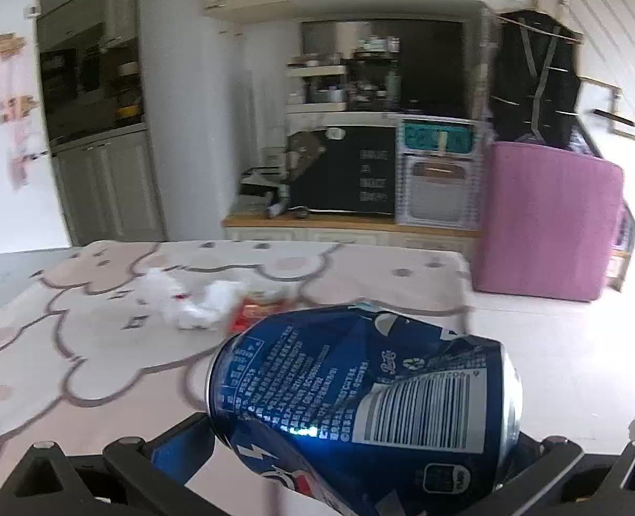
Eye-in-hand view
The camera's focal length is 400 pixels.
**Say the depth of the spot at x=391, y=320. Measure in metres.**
The spot at x=391, y=320 sits 0.12 m from the camera.

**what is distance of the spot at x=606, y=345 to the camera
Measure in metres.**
Seen from the camera, the spot at x=606, y=345 lies at a depth of 1.44 m.

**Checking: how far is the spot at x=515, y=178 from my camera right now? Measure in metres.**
The photo places the spot at x=515, y=178 at a depth of 1.63 m.

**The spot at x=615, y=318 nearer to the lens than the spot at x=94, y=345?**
Nope.

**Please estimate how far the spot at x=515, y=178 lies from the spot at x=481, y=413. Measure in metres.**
Going straight from the spot at x=515, y=178 to the spot at x=481, y=413 covers 1.82 m.

